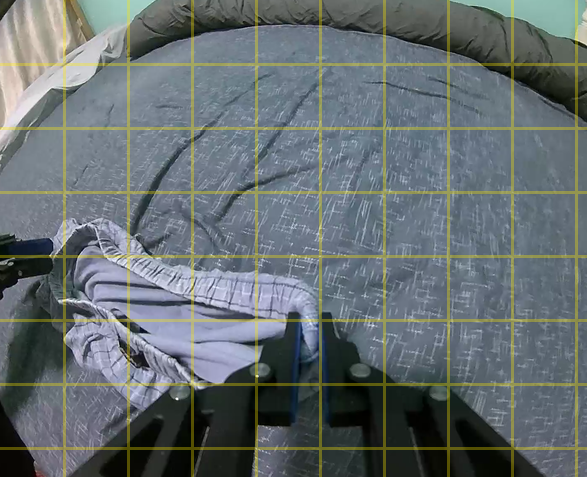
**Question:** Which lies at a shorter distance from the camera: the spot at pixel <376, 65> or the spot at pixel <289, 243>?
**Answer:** spot at pixel <289, 243>

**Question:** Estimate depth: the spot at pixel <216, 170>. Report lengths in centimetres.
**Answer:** 26.6

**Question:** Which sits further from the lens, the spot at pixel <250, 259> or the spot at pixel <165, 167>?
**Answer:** spot at pixel <165, 167>

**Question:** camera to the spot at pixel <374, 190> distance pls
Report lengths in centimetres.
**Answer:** 23.5

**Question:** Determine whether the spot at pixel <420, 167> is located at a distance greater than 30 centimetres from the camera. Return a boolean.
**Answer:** False

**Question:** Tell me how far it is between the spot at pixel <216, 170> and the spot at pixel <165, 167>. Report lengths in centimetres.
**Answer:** 7.6

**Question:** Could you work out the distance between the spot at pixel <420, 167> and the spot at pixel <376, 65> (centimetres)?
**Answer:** 30.3

